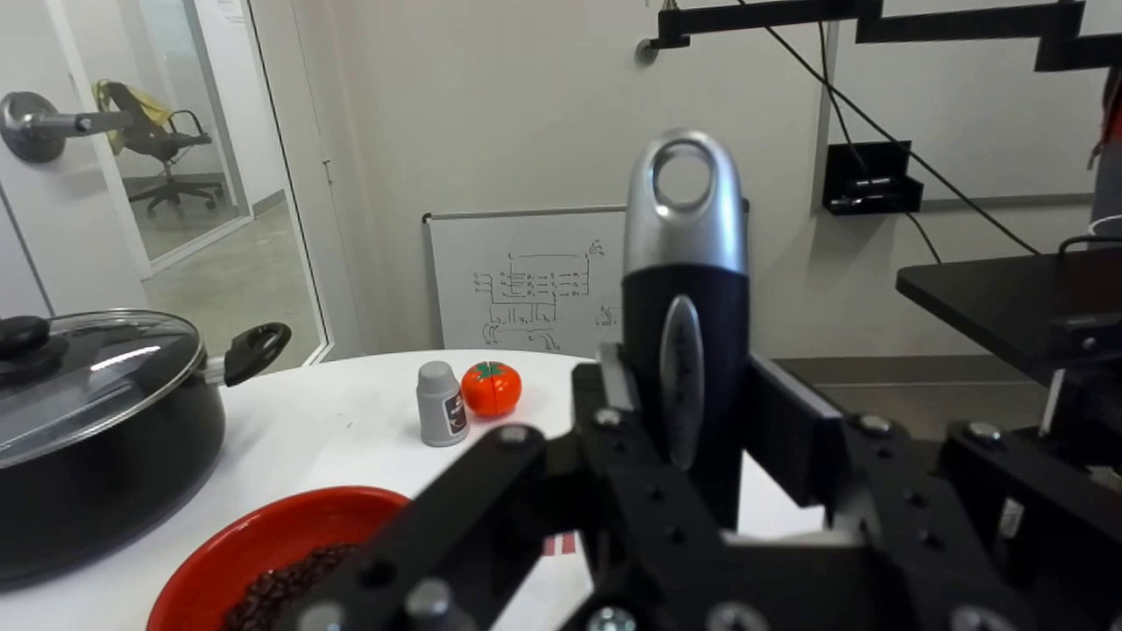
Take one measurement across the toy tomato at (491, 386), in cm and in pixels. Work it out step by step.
Real size ≈ 5.2 cm
Opposite edges: (491, 362), (491, 415)
Size in pixels = 415 - 362 = 53 px
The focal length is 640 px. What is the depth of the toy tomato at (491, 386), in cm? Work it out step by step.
Depth = focal length * real size / size in pixels = 640 * 5.2 / 53 = 62.8 cm
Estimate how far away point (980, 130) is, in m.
1.788
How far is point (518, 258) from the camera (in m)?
2.040
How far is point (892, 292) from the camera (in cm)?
206.5
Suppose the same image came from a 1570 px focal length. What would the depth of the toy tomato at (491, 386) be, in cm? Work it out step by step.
Depth = focal length * real size / size in pixels = 1570 * 5.2 / 53 = 154.0 cm
